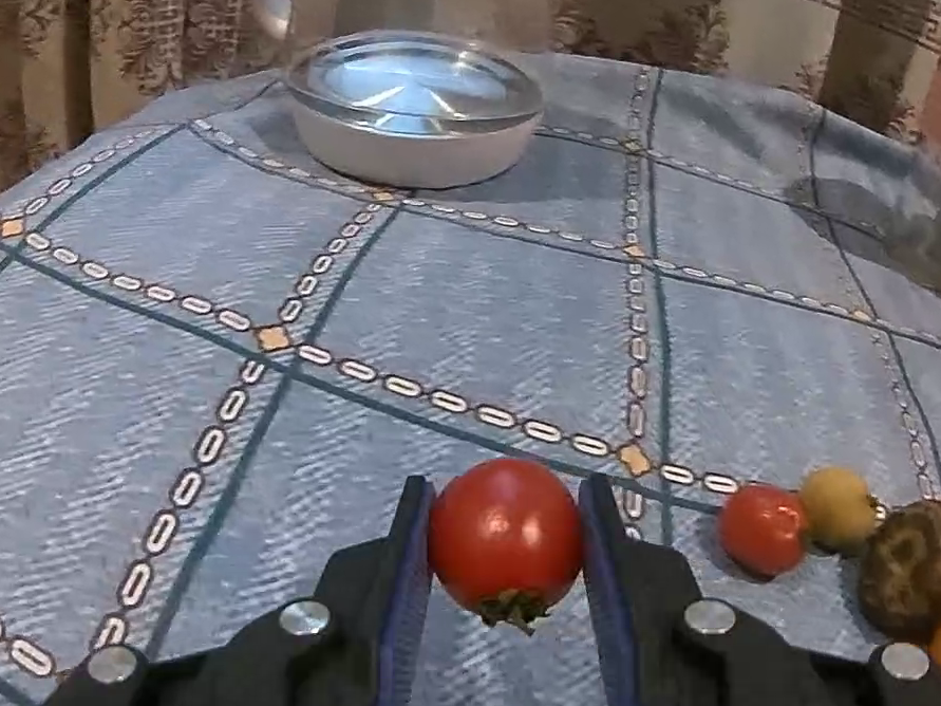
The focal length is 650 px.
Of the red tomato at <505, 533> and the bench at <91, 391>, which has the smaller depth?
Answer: The red tomato is closer to the camera.
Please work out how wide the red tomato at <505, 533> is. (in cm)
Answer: Best guess: 2.9 centimetres.
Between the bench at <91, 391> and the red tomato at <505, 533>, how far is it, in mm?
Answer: Around 146 millimetres, point to point.
